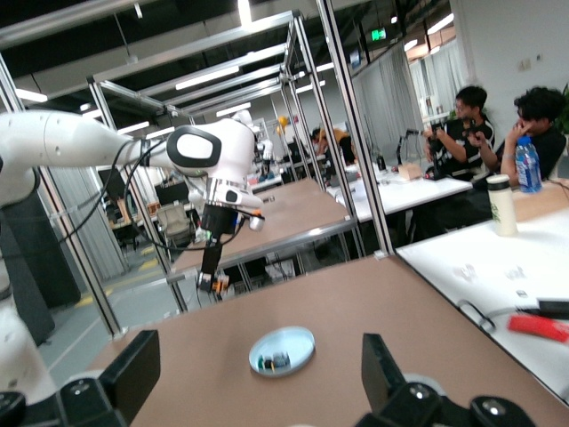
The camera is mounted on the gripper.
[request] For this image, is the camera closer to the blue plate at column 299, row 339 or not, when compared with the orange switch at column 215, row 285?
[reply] no
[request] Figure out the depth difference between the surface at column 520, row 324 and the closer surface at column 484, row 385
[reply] 118mm
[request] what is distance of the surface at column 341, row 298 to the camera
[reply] 1149mm
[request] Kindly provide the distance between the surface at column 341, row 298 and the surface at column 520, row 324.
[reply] 513mm
